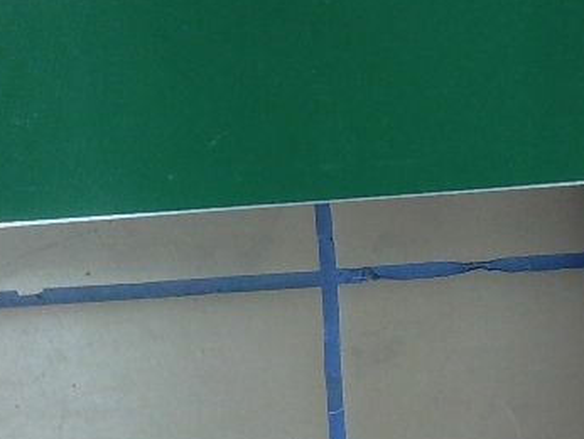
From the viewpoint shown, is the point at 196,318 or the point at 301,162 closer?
the point at 301,162

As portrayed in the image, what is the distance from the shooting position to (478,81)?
0.405 meters

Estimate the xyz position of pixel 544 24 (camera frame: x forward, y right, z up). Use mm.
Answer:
(405, 130, 100)

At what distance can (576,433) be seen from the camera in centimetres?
49.1

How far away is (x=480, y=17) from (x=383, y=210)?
13.2 cm

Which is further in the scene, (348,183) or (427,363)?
(427,363)

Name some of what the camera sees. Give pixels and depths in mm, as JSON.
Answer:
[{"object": "belt", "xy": [279, 59], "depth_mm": 404}]

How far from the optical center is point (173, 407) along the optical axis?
491mm

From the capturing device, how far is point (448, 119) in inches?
15.98

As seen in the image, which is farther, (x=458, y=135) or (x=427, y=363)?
(x=427, y=363)

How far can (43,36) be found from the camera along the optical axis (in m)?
0.404

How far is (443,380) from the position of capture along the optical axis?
1.607 ft

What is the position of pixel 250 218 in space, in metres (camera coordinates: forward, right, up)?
(0.485, -0.025, 0.000)

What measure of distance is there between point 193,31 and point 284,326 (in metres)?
0.188

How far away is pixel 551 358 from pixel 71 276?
30.4 cm

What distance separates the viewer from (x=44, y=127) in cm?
40.5

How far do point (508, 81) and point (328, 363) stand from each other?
20.3 centimetres

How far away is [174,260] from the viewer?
1.596ft
